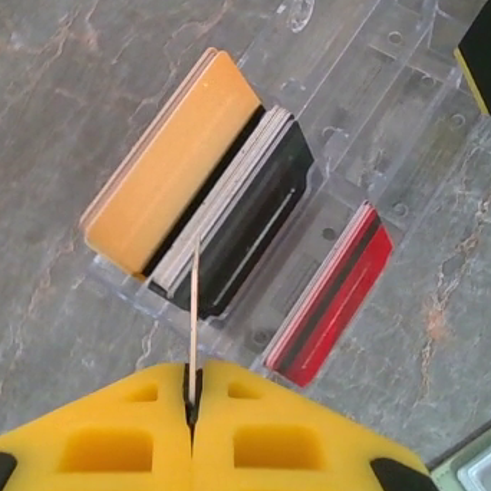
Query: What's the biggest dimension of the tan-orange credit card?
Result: 0.087m
